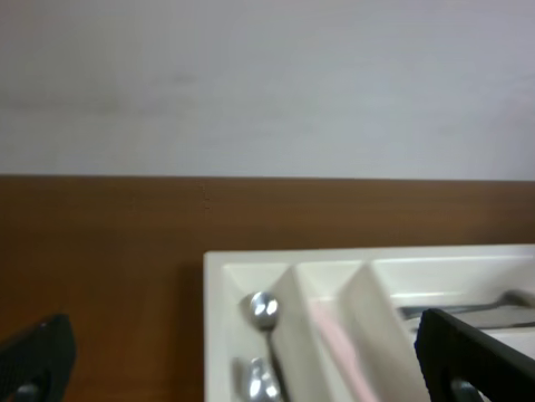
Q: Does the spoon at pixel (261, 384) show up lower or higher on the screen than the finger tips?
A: lower
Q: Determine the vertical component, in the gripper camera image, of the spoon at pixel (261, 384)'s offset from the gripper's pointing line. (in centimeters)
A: 19.3 down
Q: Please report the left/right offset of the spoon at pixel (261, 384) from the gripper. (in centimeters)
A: 1.1 right
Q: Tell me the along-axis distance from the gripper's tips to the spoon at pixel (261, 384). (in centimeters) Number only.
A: 12.9
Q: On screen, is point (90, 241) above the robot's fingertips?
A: yes
